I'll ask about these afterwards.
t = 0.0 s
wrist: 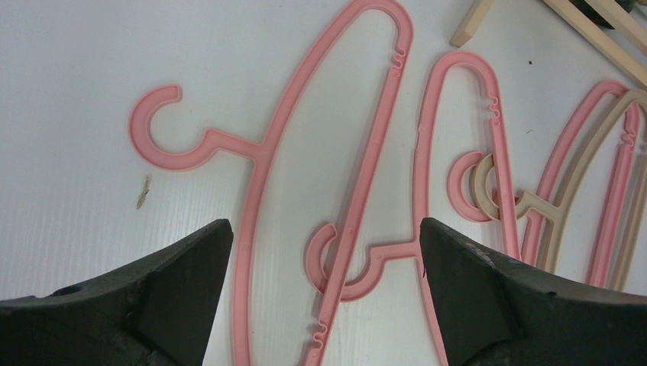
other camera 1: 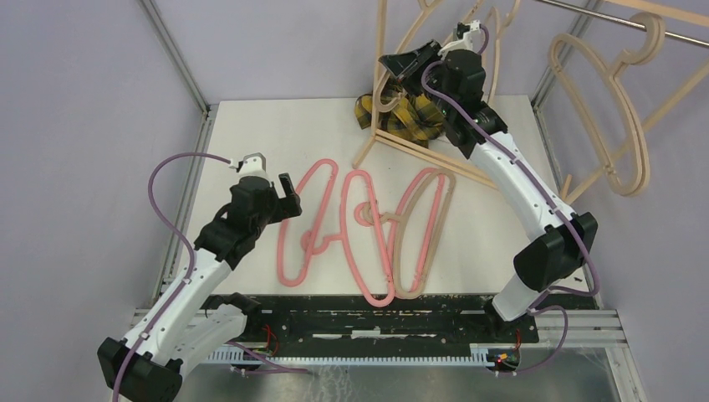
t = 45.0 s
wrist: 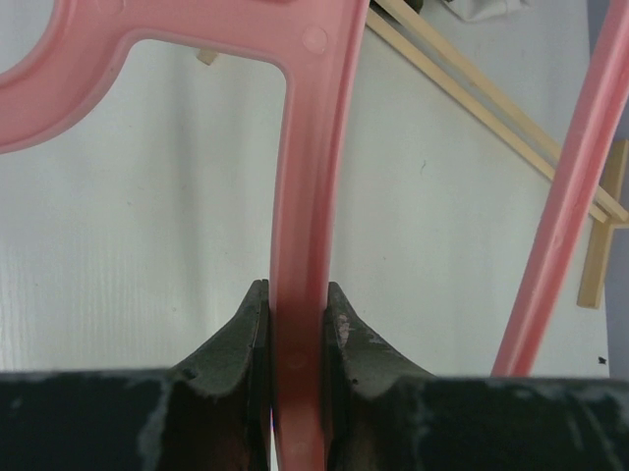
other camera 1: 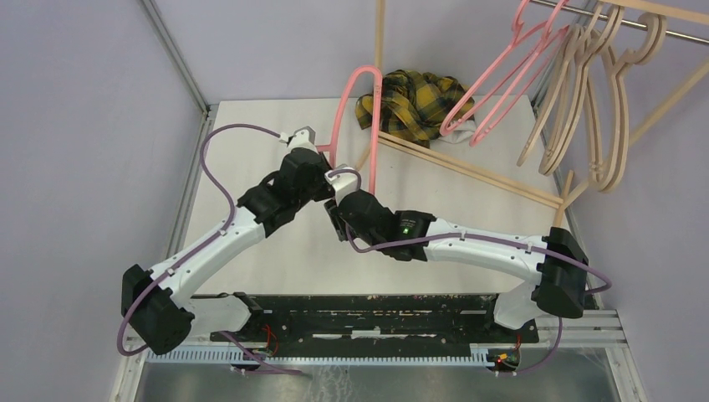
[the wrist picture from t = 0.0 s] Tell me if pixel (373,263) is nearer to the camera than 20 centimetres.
Nope
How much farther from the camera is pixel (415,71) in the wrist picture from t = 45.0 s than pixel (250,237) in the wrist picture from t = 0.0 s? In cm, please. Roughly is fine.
16 centimetres
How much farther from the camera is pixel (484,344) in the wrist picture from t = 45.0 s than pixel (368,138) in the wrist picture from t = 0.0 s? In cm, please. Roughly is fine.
16 centimetres
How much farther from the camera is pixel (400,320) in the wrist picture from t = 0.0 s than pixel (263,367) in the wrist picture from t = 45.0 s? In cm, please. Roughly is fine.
25 centimetres
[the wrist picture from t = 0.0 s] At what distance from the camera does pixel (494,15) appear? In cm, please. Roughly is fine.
39 centimetres
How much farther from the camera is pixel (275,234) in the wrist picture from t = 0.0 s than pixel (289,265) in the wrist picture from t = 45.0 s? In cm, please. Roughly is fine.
20 centimetres
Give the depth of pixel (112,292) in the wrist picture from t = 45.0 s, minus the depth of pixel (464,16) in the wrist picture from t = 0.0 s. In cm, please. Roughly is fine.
-8 centimetres
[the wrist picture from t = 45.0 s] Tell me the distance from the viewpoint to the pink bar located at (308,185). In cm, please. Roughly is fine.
11 centimetres
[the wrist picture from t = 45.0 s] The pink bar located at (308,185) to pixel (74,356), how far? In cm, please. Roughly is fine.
26 centimetres
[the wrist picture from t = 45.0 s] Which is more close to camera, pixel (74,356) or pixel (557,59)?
Pixel (74,356)
